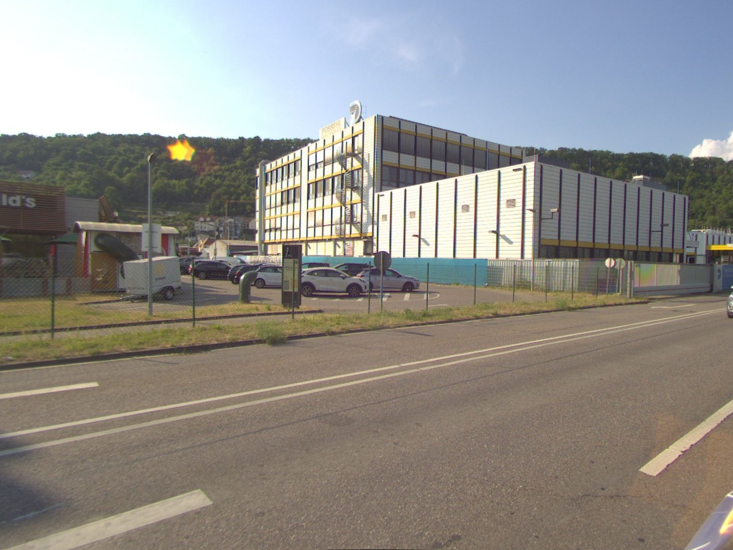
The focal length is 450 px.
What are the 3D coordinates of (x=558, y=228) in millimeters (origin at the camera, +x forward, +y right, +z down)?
(35464, 15160, -3489)

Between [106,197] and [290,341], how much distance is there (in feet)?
96.1

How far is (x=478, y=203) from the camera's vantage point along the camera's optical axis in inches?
1520

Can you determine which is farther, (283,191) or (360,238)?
(283,191)

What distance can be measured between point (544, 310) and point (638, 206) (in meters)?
33.1

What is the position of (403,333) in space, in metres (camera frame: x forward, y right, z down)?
(10.42, 0.87, 1.30)

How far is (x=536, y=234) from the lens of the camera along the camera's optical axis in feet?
92.0

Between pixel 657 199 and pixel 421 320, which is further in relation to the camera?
pixel 657 199

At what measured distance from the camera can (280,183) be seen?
75679mm

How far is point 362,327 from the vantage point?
1101 centimetres

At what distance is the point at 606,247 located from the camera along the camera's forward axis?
39611 millimetres

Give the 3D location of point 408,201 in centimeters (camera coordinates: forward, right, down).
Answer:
(4666, 442, -728)

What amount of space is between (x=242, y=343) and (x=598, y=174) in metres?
37.8

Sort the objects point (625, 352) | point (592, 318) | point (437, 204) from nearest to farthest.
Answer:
point (625, 352), point (592, 318), point (437, 204)

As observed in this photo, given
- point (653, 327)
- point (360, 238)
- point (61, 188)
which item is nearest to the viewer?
point (653, 327)

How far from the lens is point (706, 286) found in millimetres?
32687

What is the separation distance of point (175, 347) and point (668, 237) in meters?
50.7

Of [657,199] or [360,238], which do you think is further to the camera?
[360,238]

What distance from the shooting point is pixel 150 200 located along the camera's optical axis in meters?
14.3

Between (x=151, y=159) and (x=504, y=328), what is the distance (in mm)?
11504

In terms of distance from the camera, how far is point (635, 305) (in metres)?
19.6

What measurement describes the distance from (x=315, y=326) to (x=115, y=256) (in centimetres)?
1603

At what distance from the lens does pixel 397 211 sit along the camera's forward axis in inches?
1901
